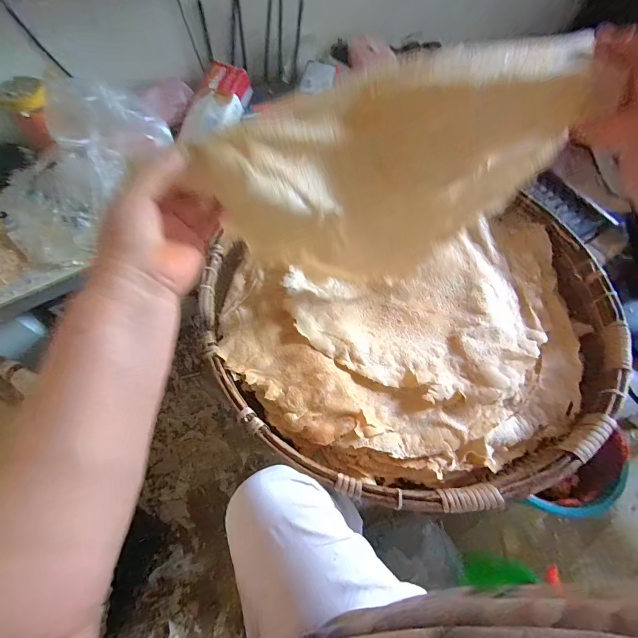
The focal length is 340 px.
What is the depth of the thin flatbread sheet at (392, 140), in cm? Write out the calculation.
Endpoints: (192, 187), (594, 46)
Physical size ~ 55.9 cm
Size in pixels = sqrt((594 - 192)**2 + (187 - 46)**2) = 426 px
Distance from the camera = focal length * physical size / size in pixels = 340 * 55.9 / 426 = 44.6 cm
